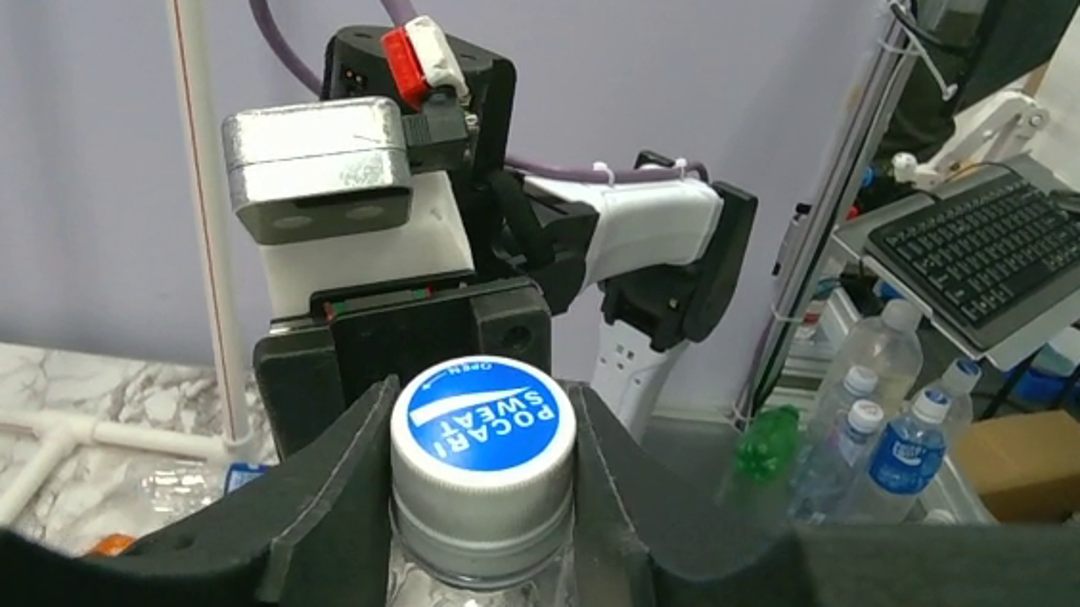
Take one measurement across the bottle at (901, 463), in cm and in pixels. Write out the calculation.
Physical span ≈ 6.8 cm
Endpoints: (873, 445), (929, 482)
Apparent span = √((929 − 873)² + (482 − 445)²) = 67 px
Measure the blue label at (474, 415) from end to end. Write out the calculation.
Physical span ≈ 2.4 cm
Endpoints: (408, 415), (558, 415)
Apparent span = 558 − 408 = 150 px
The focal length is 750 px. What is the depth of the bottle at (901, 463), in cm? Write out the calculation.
Depth = focal length × physical span ÷ apparent span = 750 × 6.8 ÷ 67 = 76.1 cm
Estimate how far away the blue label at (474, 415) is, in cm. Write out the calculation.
Depth = focal length × physical span ÷ apparent span = 750 × 2.4 ÷ 150 = 12.0 cm
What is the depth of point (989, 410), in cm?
228.6
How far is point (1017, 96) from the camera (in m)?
1.296
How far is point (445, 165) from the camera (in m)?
0.200
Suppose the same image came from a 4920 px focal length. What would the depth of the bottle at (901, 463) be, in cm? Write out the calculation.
Depth = focal length × physical span ÷ apparent span = 4920 × 6.8 ÷ 67 = 499.3 cm
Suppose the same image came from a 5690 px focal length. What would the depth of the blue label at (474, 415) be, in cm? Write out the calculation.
Depth = focal length × physical span ÷ apparent span = 5690 × 2.4 ÷ 150 = 91.0 cm
